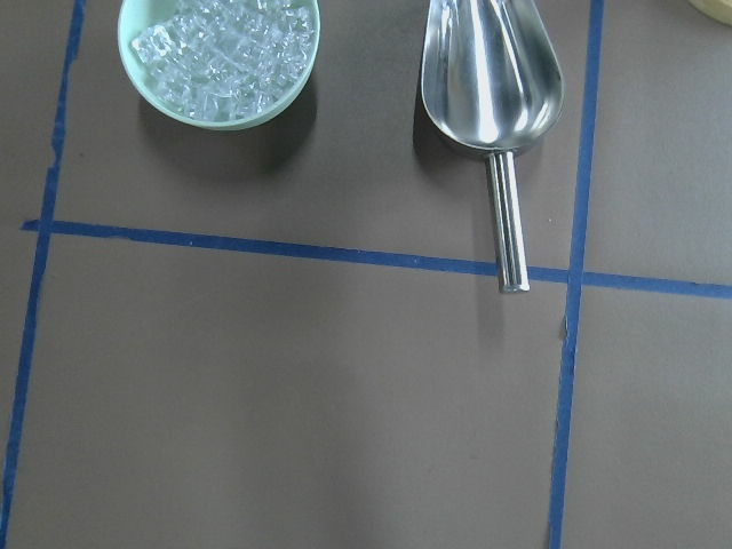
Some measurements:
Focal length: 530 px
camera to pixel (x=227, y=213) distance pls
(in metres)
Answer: approx. 0.400 metres
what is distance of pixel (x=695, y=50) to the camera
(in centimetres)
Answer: approx. 40.2 centimetres
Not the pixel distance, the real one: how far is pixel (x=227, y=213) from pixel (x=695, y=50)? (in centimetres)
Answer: approx. 37.8 centimetres
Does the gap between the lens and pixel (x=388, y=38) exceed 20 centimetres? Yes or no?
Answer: yes
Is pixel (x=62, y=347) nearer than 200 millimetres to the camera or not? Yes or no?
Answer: no
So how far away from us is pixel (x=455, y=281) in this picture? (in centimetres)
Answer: approx. 39.4 centimetres
